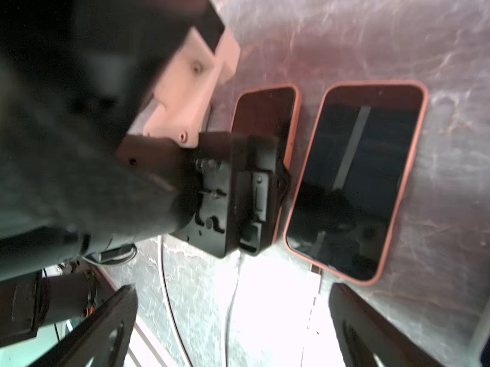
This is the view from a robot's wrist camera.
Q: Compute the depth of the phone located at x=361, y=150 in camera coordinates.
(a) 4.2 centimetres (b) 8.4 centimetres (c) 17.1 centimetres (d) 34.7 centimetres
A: c
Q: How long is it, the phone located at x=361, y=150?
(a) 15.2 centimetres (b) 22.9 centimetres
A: a
